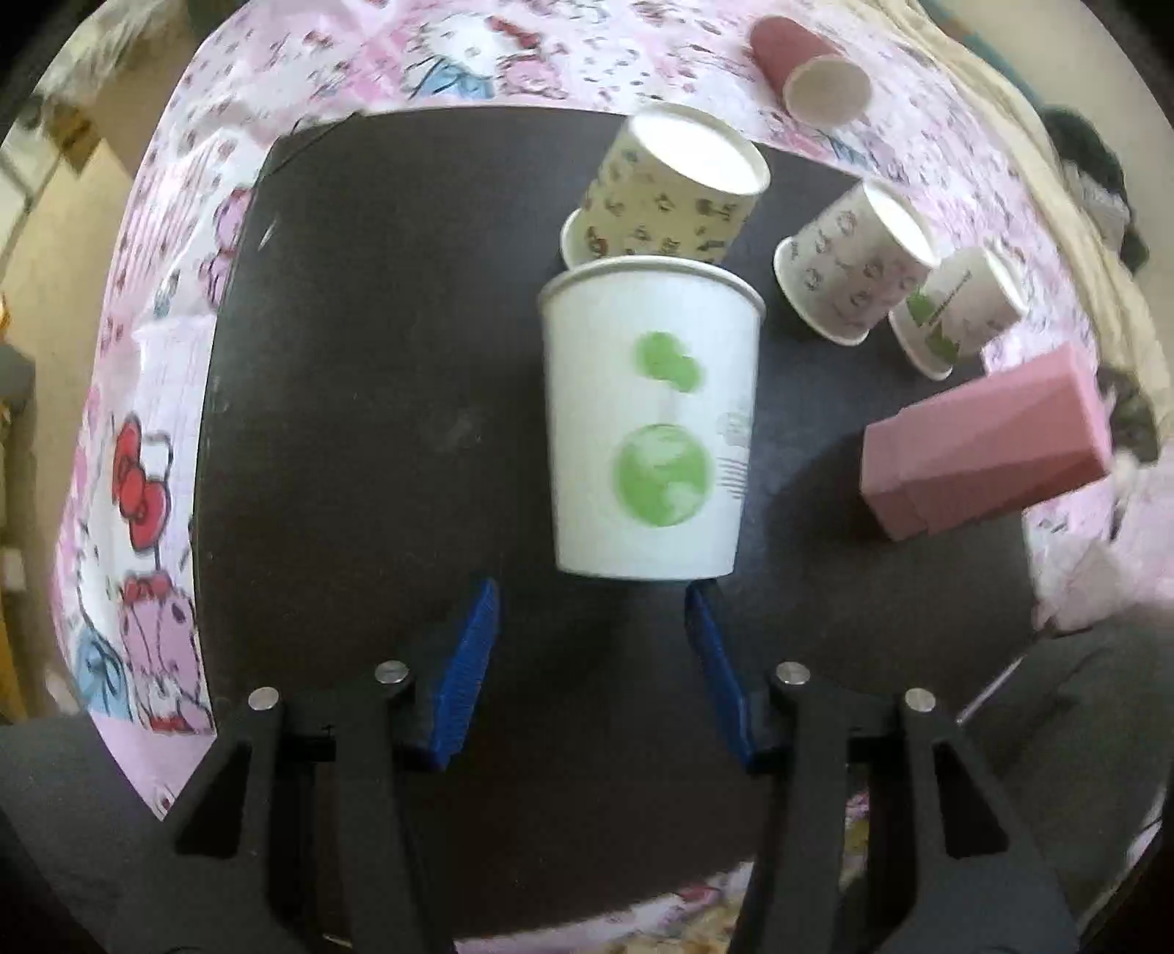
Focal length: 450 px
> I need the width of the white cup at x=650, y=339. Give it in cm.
Approx. 5.2 cm.
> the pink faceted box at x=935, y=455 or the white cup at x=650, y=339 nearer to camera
The white cup.
